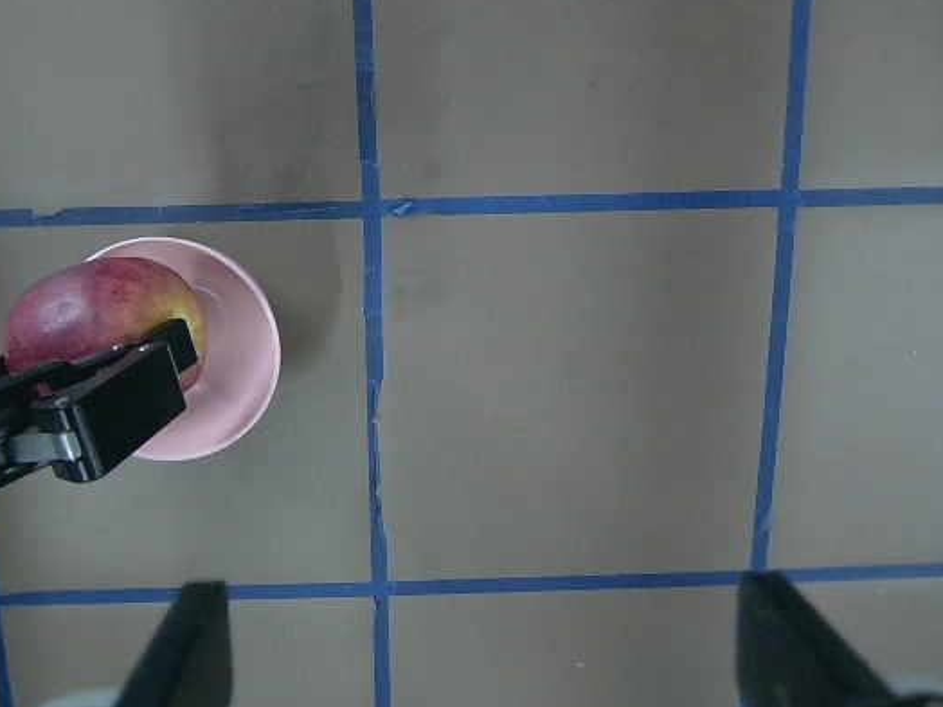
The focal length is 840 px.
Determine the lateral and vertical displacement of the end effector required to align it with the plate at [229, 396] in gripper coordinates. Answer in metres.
Go 0.120 m left and 0.032 m down.
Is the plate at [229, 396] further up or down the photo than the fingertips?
The plate at [229, 396] is further up in the photo.
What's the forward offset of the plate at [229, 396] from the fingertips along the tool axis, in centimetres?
Estimated 30.9 cm.
